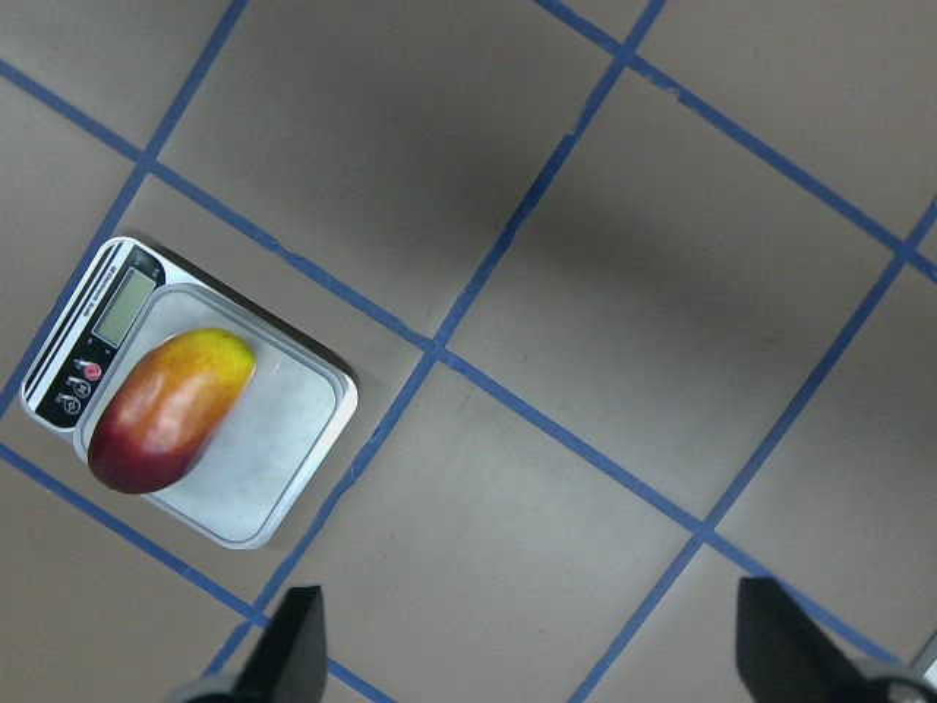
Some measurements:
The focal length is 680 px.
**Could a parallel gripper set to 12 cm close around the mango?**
Yes.

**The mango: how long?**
11.4 cm.

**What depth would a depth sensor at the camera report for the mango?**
39.6 cm.

